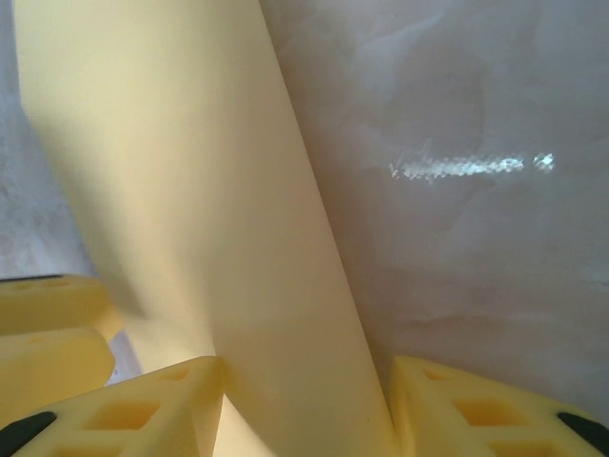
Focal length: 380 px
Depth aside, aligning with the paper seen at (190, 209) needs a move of 30 millimeters left and 36 millimeters up.
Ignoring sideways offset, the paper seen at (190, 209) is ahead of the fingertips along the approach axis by 21 millimeters.
